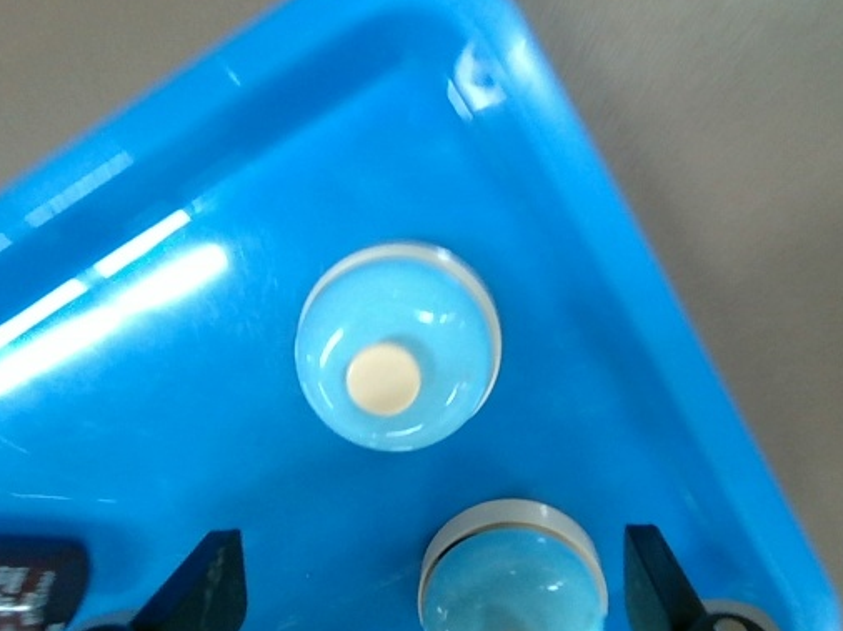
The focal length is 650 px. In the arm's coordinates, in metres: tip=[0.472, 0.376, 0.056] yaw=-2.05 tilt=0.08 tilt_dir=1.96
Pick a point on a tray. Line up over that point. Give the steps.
Tray: at (130, 418)
Spot straight below the gripper: (453, 446)
Offset right in the image: about -0.112 m
Offset up in the image: about 0.011 m
Image right, in the arm's axes = (cos(yaw), sin(yaw)) = (cos(-2.05), sin(-2.05)) = (-0.461, -0.887)
Image up, in the arm's axes = (-sin(yaw), cos(yaw)) = (0.887, -0.461)
Move = offset right * image right + offset up * image up = -0.112 * (-0.461, -0.887) + 0.011 * (0.887, -0.461) = (0.061, 0.094) m
Target = tip + move = (0.472, 0.376) + (0.061, 0.094) = (0.533, 0.470) m
Distance to move = sqrt(0.061^2 + 0.094^2) = 0.112 m
Lined up before moving (within 0.02 m)? 0.112 >= 0.02, so no
